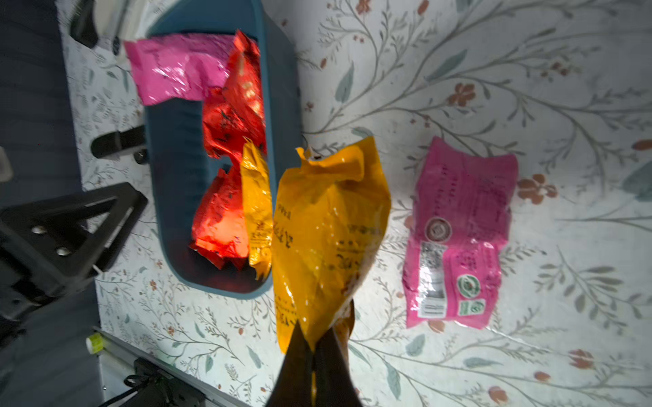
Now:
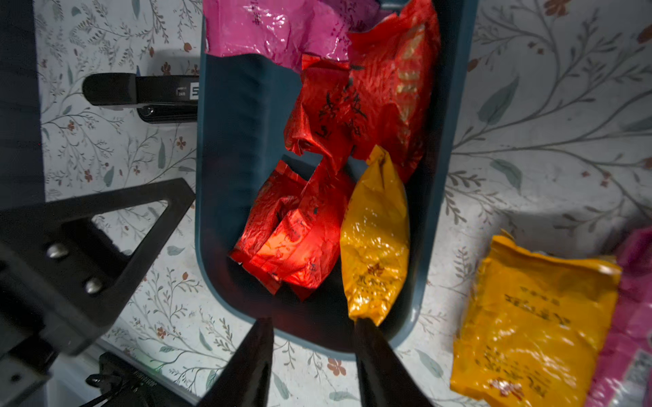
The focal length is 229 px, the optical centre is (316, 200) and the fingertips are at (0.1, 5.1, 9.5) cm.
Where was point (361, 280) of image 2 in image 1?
[253, 236]
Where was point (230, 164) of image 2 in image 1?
[180, 177]
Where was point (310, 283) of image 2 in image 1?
[240, 253]
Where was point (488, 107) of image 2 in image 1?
[340, 90]
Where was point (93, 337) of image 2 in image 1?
[65, 285]
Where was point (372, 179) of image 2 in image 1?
[246, 161]
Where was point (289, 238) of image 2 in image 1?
[215, 220]
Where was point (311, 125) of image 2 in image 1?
[213, 135]
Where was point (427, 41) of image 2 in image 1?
[249, 61]
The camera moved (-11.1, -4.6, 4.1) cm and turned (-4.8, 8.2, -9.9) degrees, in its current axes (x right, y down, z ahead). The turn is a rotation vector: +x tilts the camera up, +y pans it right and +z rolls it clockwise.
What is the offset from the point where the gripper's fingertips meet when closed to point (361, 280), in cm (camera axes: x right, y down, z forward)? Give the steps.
Same point in image 1: (253, 236)
Lens distortion: small
With the camera's turn undone = (253, 236) rotated by (4.8, -8.2, 9.9) degrees = (213, 203)
Shift in x = 213 - 361 = -148 px
Pixels from centre = 213 - 316 = -103 px
Depth = (focal length · move right - pixels from centre · move ahead) / shift = (229 · (-11.1) - (-103) · 4.1) / (-148) = (-2541.9 - (-422.3)) / (-148) = -2119.6 / (-148) = 14.3 cm
Right of the camera ≈ 2.8 cm
Down from the camera ≈ 4.7 cm
From the fingertips = (right, down, depth) - fingertips = (2.8, 4.7, 14.3) - (0.1, 5.1, 9.5) = (2.7, -0.4, 4.8) cm
Between the fingers? no
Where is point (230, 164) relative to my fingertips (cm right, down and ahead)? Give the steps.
Same point in image 1: (180, 177)
Lens distortion: small
With the camera's turn undone = (180, 177) rotated by (4.8, -8.2, 9.9) degrees = (137, 125)
Shift in x = 137 - 230 = -93 px
Pixels from centre = 137 - 316 = -179 px
Depth = (focal length · move right - pixels from centre · move ahead) / shift = (229 · (-11.1) - (-179) · 4.1) / (-93) = (-2541.9 - (-733.9)) / (-93) = -1808 / (-93) = 19.4 cm
Right of the camera ≈ -7.3 cm
Down from the camera ≈ -2.8 cm
From the fingertips = (right, down, depth) - fingertips = (-7.3, -2.8, 19.4) - (0.1, 5.1, 9.5) = (-7.4, -7.9, 9.9) cm
Between the fingers? no
